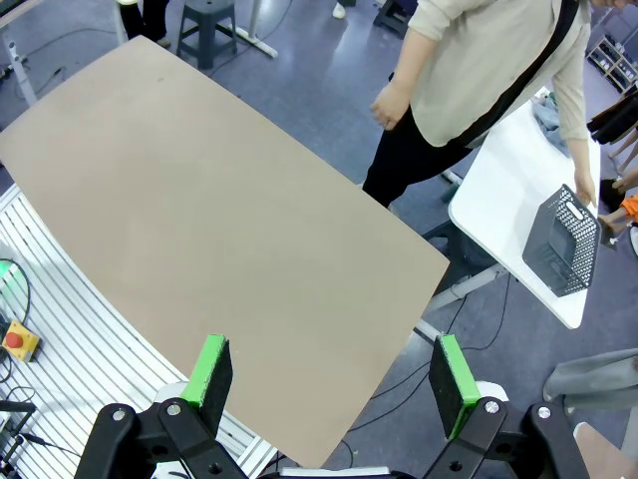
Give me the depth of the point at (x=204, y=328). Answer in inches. About 26.7 in.
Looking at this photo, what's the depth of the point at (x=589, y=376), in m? About 1.446 m.
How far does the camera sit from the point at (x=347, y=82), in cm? About 236.6 cm.
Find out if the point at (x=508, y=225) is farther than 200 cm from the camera No.
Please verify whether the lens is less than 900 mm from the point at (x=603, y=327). No.
